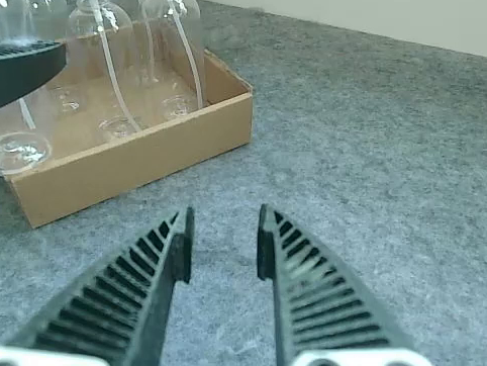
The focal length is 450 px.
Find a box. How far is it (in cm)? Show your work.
Location: (73, 181)
Edges: (21, 205), (248, 86)
Size in pixels = √((248 - 21)² + (205 - 86)²) = 256 px
True size ≈ 15.4 cm
Depth = focal length × true size / size in pixels = 450 × 15.4 / 256 = 27.1 cm
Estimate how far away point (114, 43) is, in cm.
27.8
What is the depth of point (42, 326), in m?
0.08
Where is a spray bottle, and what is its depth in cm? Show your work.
Location: (96, 17)
Edges: (67, 30), (128, 19)
Size in pixels = √((128 - 67)² + (30 - 19)²) = 62 px
True size ≈ 3.8 cm
Depth = focal length × true size / size in pixels = 450 × 3.8 / 62 = 27.6 cm
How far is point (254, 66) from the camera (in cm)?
40.4
